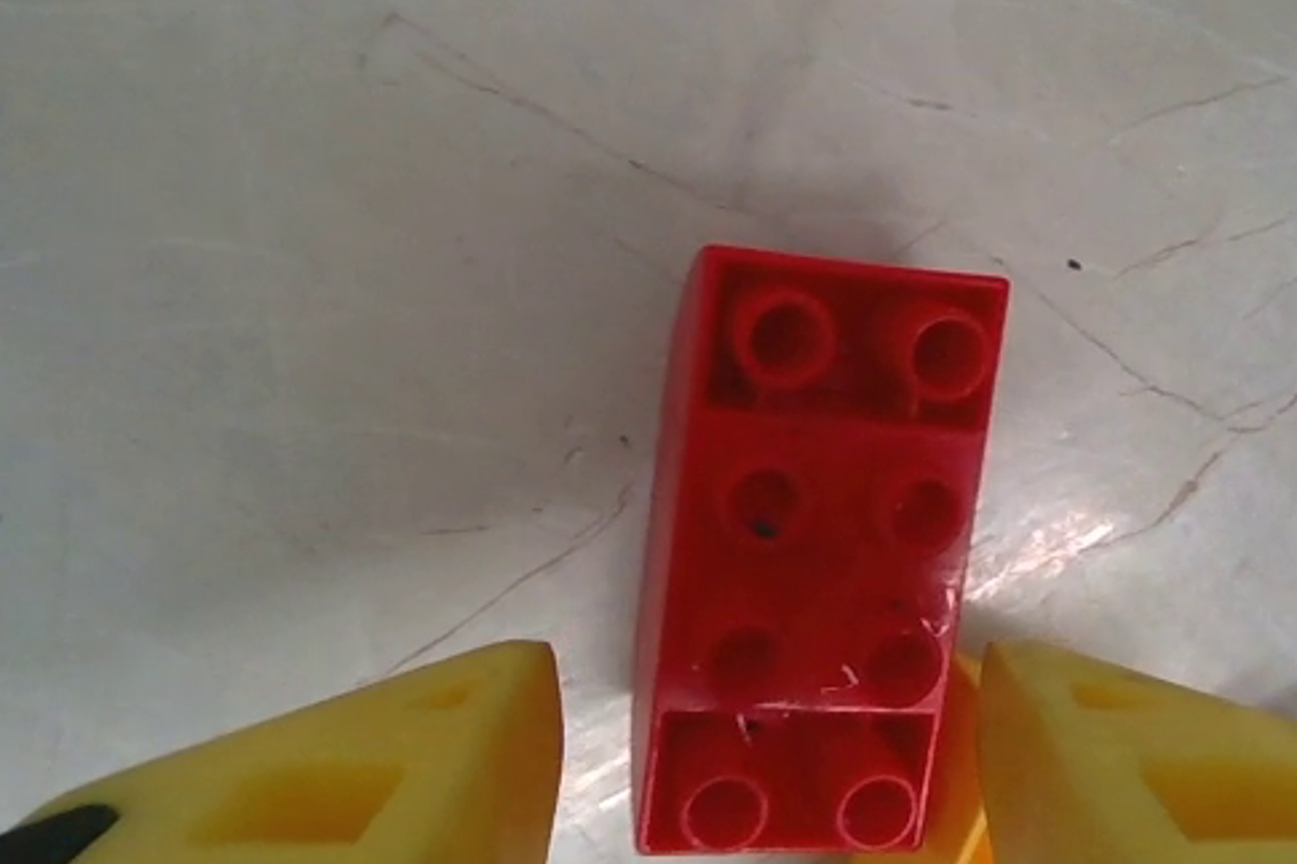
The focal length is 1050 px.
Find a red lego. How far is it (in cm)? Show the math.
Position in the image: (827, 381)
Edges: (764, 849), (847, 264)
Apparent span = √((847 − 764)² + (849 − 264)²) = 591 px
True span ≈ 6.1 cm
Depth = focal length × true span / apparent span = 1050 × 6.1 / 591 = 10.8 cm
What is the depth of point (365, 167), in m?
0.111
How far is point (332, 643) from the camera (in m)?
0.117
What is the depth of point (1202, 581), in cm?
13.9
